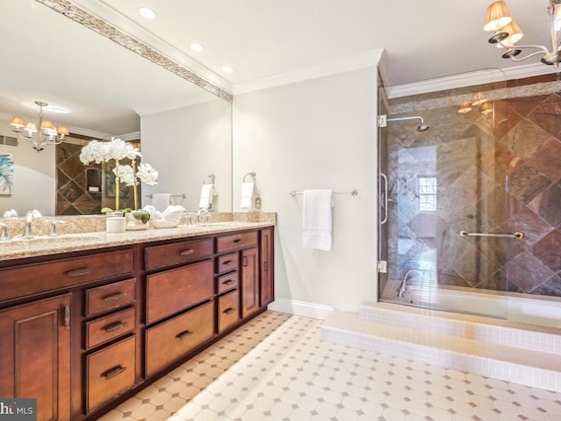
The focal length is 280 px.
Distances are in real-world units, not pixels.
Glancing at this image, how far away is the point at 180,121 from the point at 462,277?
124 inches

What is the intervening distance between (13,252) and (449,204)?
3318 millimetres

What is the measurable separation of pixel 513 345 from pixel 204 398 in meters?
2.05

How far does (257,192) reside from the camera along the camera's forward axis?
9.63ft

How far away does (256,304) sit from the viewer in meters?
2.58

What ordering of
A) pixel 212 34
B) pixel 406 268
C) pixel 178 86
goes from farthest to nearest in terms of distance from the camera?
pixel 406 268, pixel 178 86, pixel 212 34

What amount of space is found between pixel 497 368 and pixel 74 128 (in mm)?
3018

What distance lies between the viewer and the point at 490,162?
2807 mm

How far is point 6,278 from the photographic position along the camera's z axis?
1036 mm

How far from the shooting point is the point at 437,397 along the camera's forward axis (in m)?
1.51

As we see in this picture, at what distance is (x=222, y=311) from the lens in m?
2.13

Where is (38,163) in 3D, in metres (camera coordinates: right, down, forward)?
(-1.40, -0.27, 1.66)

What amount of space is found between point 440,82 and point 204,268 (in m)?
2.99

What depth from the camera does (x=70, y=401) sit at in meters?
1.22

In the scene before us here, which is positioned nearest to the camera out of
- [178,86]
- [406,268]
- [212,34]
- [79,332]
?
[79,332]

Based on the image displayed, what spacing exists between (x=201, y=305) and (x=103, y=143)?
4.26 ft

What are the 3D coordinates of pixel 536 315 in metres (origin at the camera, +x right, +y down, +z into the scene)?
(2.19, 0.89, 2.37)

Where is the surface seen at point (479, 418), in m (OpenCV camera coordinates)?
(0.97, 1.01, 1.36)

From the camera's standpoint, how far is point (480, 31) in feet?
6.93

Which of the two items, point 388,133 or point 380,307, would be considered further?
point 388,133

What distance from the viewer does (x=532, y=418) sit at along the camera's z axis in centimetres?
135

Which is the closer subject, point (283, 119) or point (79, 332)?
point (79, 332)
